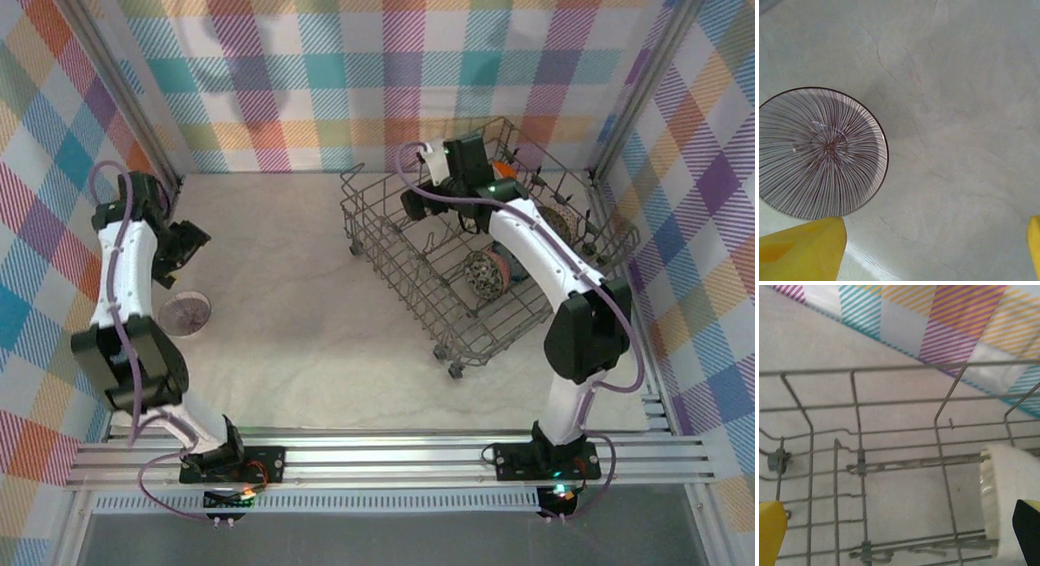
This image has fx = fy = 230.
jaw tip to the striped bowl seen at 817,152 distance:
0.18 meters.
